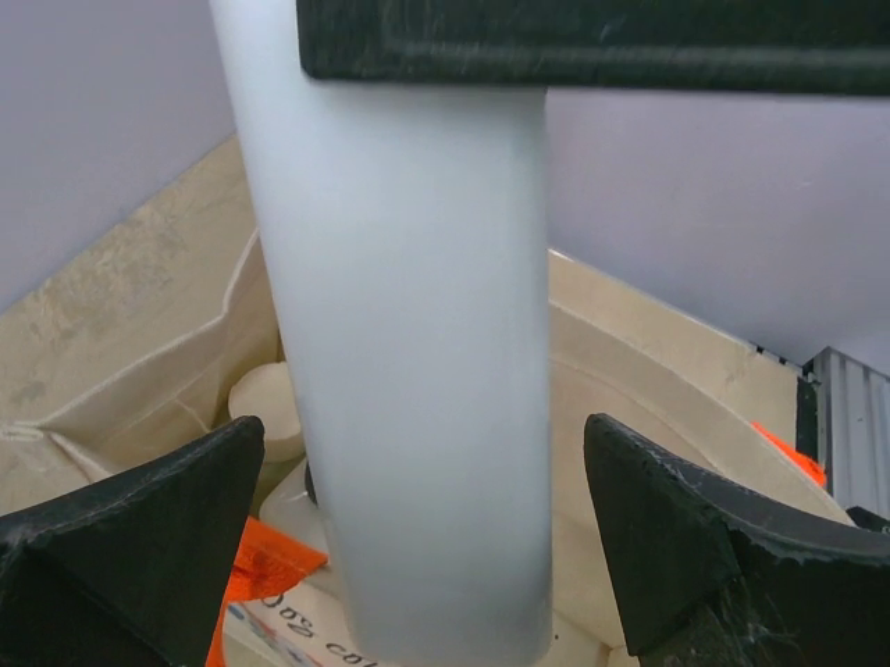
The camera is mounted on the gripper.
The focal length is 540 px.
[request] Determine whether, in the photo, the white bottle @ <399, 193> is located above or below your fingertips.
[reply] above
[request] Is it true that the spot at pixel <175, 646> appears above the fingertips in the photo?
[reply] nope
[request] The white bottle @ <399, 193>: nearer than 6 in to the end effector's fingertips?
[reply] yep
